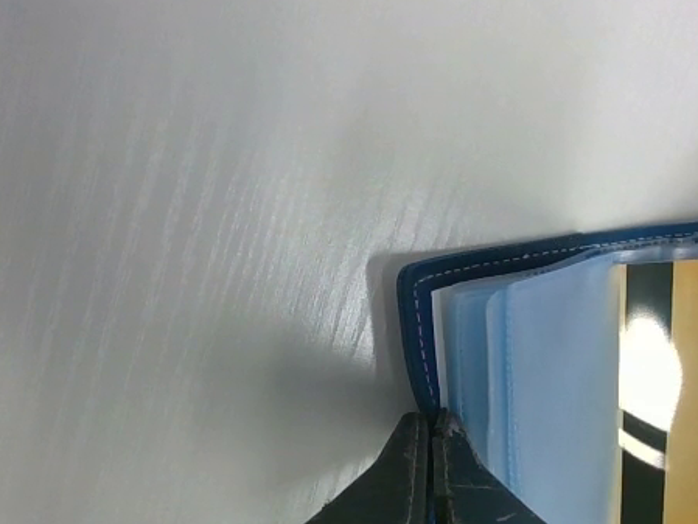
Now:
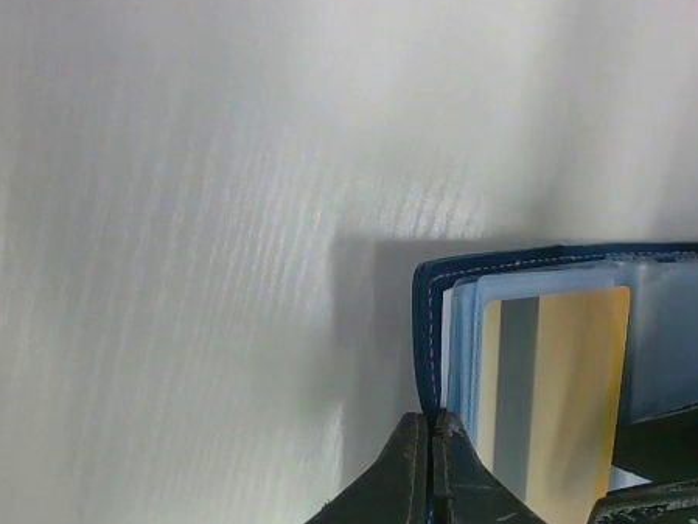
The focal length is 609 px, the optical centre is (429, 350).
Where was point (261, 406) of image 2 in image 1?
[257, 432]
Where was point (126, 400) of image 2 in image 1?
[102, 423]
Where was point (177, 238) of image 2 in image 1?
[172, 239]
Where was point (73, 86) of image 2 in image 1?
[58, 53]
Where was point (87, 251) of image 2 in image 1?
[65, 248]
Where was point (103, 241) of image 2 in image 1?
[84, 238]
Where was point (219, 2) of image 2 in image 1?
out of view
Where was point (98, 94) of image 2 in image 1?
[87, 65]
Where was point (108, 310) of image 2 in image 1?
[85, 318]
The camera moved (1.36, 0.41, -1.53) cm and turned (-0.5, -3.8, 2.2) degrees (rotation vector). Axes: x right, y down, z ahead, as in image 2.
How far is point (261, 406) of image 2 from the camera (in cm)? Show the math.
Same point in image 1: (257, 432)
Lens distortion: small
With the camera's turn undone = (257, 432) rotated by (0.5, 3.8, -2.2) degrees = (303, 431)
Parallax in x = 303 − 261 = 42 px
Pixels from centre = 303 − 429 = -126 px
Depth = (focal length × move right − pixels from centre × move ahead) ÷ parallax = (609 × 1.36 − (-126) × (-1.53)) ÷ 42 = (828.24 − 192.78) ÷ 42 = 635.46 ÷ 42 = 15.1 cm
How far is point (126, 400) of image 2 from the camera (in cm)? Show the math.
Same point in image 1: (102, 423)
Lens distortion: small
With the camera's turn undone = (102, 423) rotated by (0.5, 3.8, -2.2) degrees = (155, 427)
Parallax in x = 155 − 126 = 29 px
Pixels from centre = 155 − 429 = -274 px
Depth = (focal length × move right − pixels from centre × move ahead) ÷ parallax = (609 × 1.36 − (-274) × (-1.53)) ÷ 29 = (828.24 − 419.22) ÷ 29 = 409.02 ÷ 29 = 14.1 cm
